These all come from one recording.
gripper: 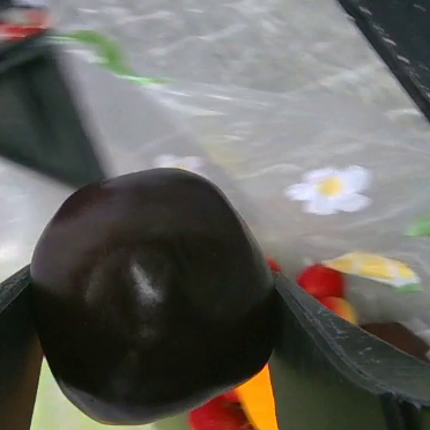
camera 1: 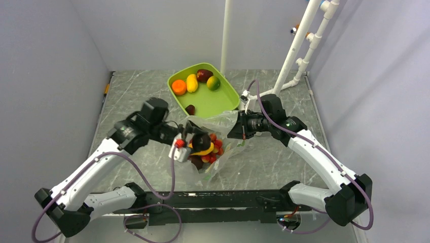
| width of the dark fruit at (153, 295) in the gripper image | 6 cm. |
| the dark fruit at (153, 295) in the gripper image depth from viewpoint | 11 cm. |
